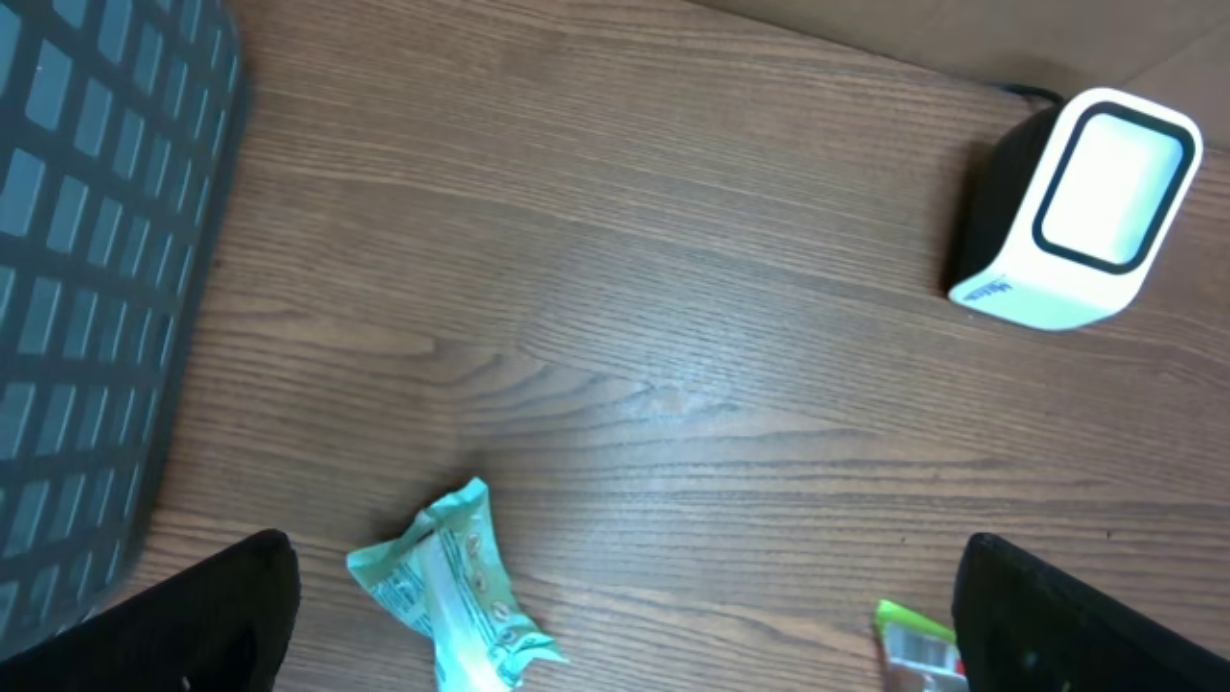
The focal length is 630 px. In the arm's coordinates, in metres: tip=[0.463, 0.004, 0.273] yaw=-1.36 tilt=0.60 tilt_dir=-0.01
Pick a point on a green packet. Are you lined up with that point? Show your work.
Green packet: pixel (433, 575)
Where the gripper would land if lowered straight down: (545, 464)
Error right in the picture ~ -0.056 m
Error up in the picture ~ -0.053 m
Picture right, in the arm's axes = (cos(yaw), sin(yaw)) = (cos(-1.36), sin(-1.36)) = (0.209, -0.978)
Picture up, in the arm's axes = (-sin(yaw), cos(yaw)) = (0.978, 0.209)
Move = error right * picture right + error up * picture up = -0.056 * (0.209, -0.978) + (-0.053) * (0.978, 0.209) = (-0.064, 0.044) m
New position = tip + move = (0.463, 0.004) + (-0.064, 0.044) = (0.399, 0.048) m
Length of the move = sqrt((-0.064)**2 + 0.044**2) = 0.078 m
Lined up (within 0.02 m)? 0.078 >= 0.02, so no
